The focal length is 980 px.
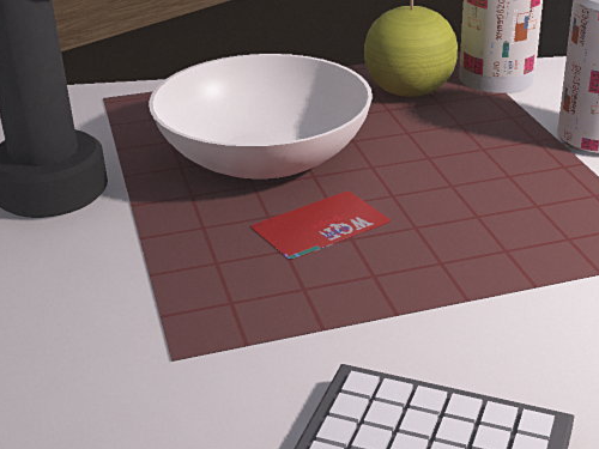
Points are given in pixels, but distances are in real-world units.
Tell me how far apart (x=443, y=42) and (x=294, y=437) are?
1.427ft

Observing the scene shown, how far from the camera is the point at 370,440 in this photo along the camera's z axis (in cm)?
48.7

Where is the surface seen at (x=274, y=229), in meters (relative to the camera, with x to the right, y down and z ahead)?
(-0.017, 0.003, 0.690)

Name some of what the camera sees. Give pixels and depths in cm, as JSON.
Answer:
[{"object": "card", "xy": [319, 224], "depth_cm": 69.3}, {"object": "bowl", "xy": [261, 113], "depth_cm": 82.9}]

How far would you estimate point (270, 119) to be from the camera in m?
0.827

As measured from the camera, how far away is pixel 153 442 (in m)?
0.516

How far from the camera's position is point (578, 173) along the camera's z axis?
0.746 metres

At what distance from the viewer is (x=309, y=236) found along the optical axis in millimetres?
680

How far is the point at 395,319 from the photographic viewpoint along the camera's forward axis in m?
0.599

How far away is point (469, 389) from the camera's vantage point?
0.541 metres

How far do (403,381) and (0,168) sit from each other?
34.8 centimetres

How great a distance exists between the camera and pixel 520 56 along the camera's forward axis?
0.862 meters

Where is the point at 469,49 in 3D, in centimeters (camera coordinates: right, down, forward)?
(15.2, -15.7, 87.5)
